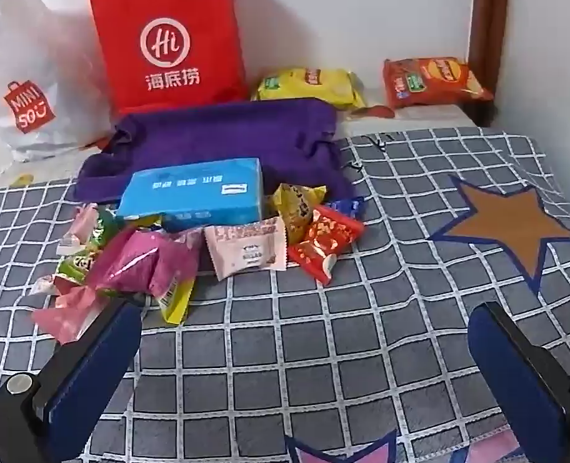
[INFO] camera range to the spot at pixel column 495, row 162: 18.7 inches
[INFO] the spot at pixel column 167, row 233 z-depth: 14.2 inches
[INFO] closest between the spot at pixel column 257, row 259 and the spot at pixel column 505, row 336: The spot at pixel column 505, row 336
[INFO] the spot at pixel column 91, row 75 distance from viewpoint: 23.0 inches
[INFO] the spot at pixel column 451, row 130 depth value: 21.0 inches
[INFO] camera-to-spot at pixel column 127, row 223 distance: 14.2 inches
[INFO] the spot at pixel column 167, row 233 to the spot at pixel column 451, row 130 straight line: 17.1 inches
